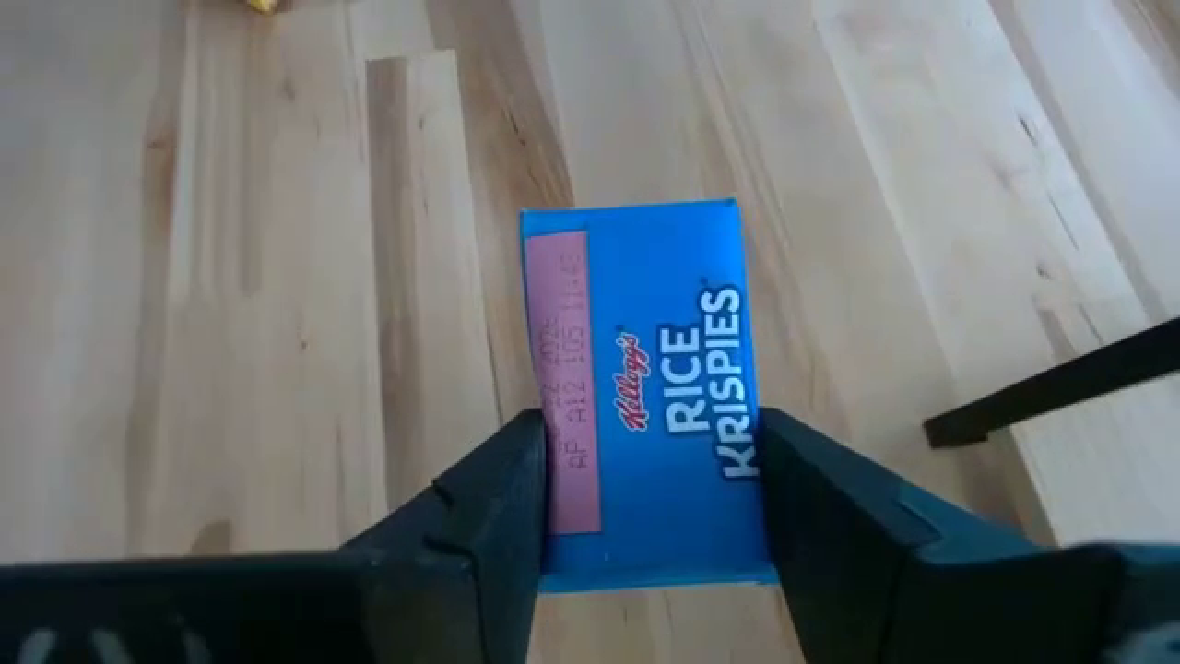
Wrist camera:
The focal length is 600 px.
The blue cereal box is approximately 1.5 inches in width.
Tip to tip, the blue cereal box measures about 2.7 inches.
